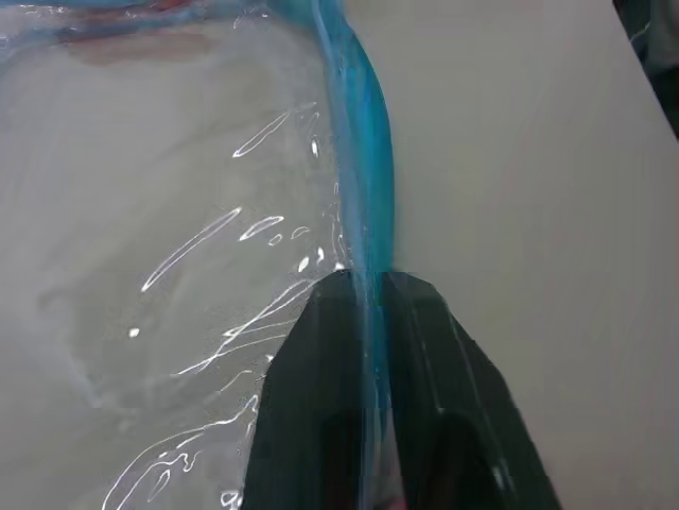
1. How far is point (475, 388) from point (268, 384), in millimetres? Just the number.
31
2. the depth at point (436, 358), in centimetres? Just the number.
6.5
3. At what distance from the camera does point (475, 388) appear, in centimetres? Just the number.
6.2
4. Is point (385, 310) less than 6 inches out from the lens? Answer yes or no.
Yes
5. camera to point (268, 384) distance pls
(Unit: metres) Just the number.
0.065
